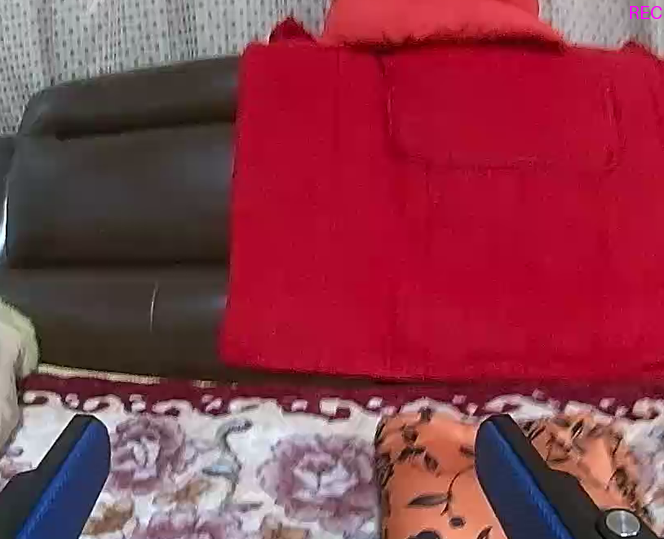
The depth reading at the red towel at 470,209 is 25.0 inches.
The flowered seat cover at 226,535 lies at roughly 14.1 inches from the camera.
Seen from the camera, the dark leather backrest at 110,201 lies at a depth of 26.9 inches.
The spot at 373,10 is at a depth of 27.1 inches.
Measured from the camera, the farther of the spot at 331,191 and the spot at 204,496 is the spot at 331,191.
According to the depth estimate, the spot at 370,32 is 27.0 inches from the camera.
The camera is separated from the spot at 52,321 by 24.5 inches.
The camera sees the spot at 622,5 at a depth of 29.9 inches.
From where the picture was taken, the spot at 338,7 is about 27.8 inches away.
